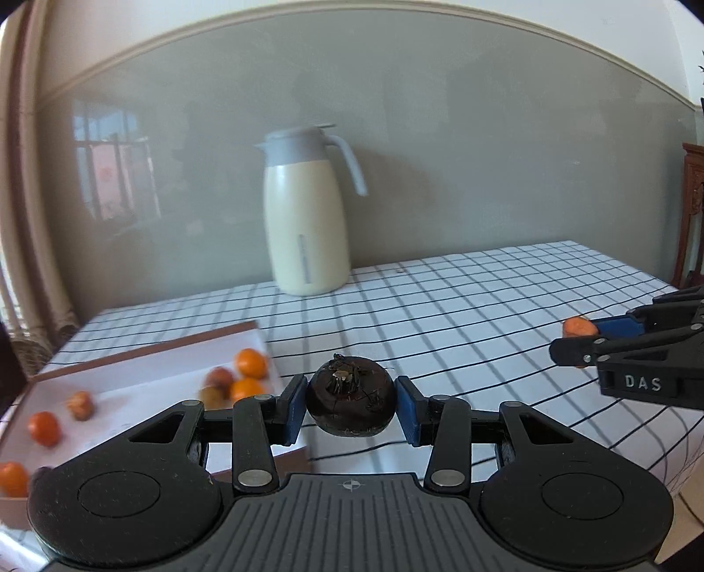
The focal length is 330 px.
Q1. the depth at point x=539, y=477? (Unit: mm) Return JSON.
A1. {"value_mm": 55}

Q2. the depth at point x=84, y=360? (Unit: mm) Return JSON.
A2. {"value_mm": 405}

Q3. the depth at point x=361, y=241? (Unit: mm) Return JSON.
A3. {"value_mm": 656}

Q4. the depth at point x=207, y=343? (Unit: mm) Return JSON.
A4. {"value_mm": 364}

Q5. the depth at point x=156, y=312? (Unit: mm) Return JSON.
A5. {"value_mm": 558}

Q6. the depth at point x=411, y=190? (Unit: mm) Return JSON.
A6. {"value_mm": 631}

